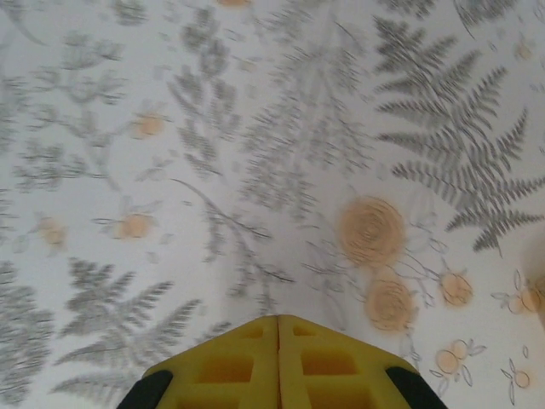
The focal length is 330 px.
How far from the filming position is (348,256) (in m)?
0.18

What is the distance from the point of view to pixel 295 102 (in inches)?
7.83

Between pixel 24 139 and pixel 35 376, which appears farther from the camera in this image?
pixel 24 139

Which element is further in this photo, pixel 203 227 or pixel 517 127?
pixel 517 127

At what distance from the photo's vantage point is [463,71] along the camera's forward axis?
0.688ft

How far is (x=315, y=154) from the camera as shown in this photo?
19.4 centimetres

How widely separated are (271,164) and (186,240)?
0.210ft

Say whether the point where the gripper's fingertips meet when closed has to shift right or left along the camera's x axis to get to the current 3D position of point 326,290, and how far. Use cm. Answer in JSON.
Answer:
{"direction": "right", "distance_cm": 2.7}

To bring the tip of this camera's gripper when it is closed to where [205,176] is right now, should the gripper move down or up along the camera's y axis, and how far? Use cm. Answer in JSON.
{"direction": "up", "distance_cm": 5.1}

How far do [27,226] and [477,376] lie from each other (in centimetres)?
25.6

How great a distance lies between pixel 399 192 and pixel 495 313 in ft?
0.28

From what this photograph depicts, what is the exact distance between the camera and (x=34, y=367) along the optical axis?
0.17 metres

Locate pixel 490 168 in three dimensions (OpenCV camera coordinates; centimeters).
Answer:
(13.0, -2.2, 19.9)

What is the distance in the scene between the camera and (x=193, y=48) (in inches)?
7.91

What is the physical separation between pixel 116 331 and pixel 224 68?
15.9 centimetres

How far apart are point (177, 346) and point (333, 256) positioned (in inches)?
3.75

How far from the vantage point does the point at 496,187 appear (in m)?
0.20

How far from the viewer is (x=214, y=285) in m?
0.18

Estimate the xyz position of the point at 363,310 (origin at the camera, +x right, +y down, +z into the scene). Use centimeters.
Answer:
(4.8, 5.8, 18.0)

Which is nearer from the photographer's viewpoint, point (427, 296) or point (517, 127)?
point (427, 296)

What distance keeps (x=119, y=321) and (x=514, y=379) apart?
0.21 metres

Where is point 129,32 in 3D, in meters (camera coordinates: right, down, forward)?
(-0.089, -0.104, 0.200)

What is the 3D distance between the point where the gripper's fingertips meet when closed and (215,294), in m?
0.09

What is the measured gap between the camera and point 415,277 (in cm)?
18.5

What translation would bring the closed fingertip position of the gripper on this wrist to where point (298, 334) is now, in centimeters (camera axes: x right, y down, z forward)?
(0.4, -0.4, -1.3)
